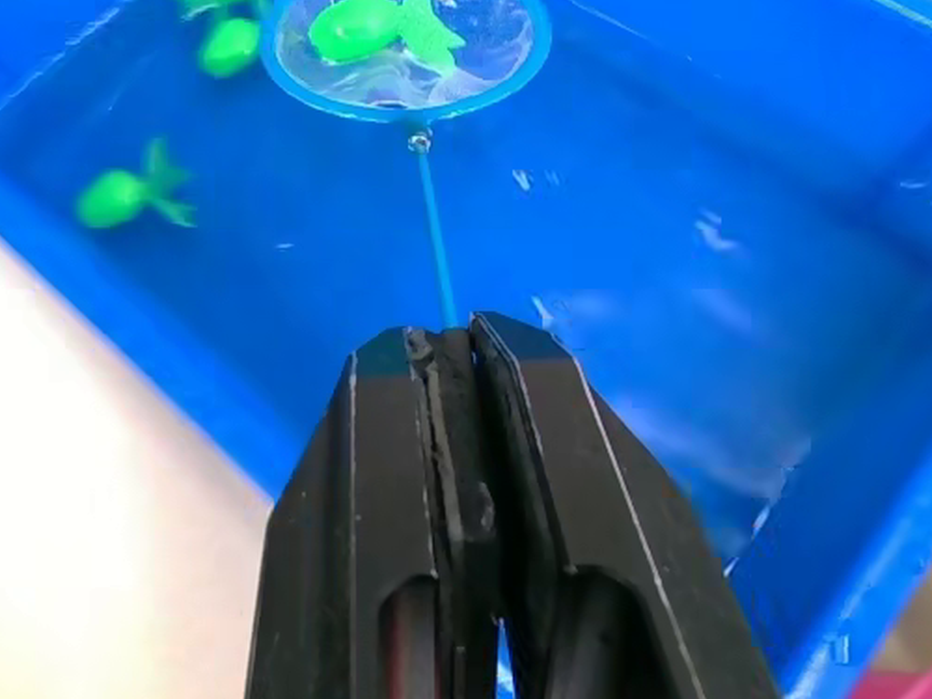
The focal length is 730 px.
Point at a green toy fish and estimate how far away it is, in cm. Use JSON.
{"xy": [362, 25], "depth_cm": 19.5}
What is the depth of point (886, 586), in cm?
12.9
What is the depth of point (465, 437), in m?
0.072
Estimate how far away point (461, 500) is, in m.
0.066
